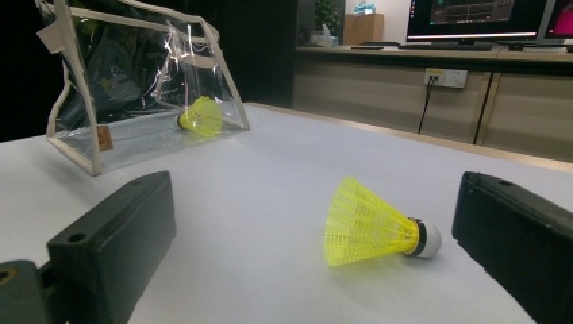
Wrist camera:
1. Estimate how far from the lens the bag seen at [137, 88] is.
406 mm
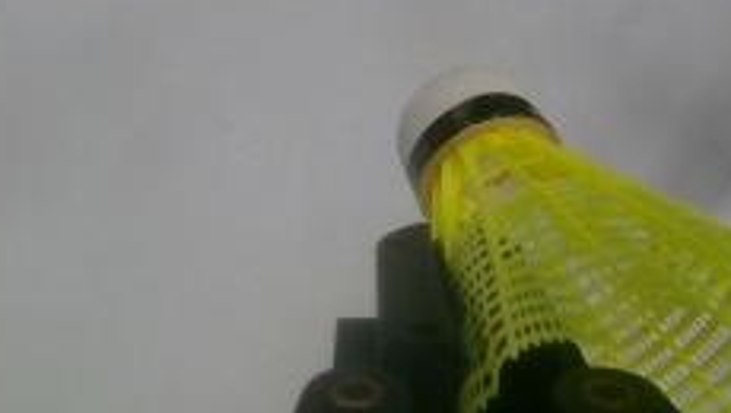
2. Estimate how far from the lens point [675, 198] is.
385 mm
